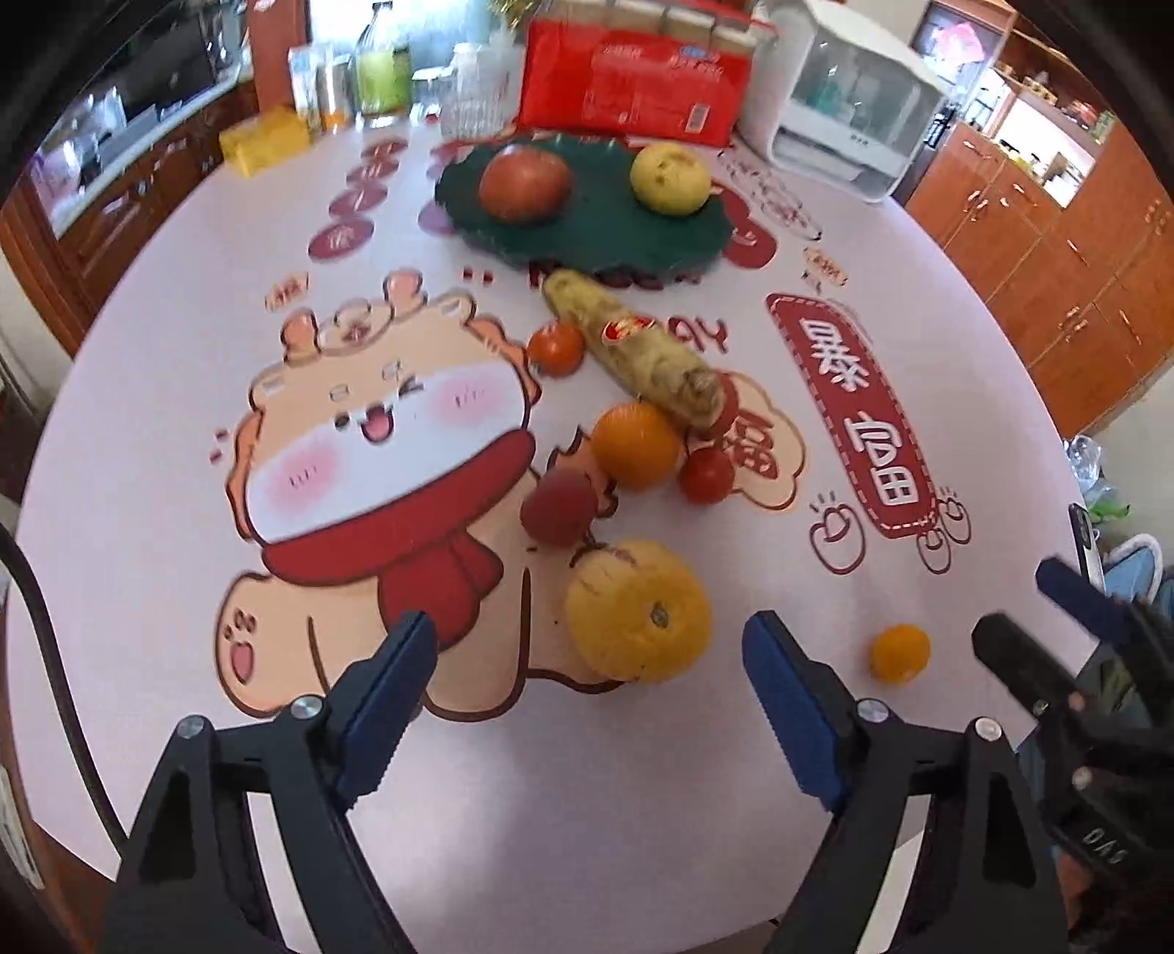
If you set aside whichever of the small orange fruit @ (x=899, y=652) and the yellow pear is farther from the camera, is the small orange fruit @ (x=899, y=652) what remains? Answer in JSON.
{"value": "yes"}
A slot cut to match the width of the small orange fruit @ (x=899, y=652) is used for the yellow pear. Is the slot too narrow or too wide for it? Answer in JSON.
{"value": "too narrow"}
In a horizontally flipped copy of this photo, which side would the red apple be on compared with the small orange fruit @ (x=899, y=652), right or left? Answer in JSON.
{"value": "right"}
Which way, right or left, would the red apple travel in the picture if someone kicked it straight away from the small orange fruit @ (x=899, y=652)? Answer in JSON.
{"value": "left"}
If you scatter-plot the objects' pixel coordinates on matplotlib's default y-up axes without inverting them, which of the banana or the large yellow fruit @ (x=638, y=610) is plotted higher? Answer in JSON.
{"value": "the large yellow fruit"}
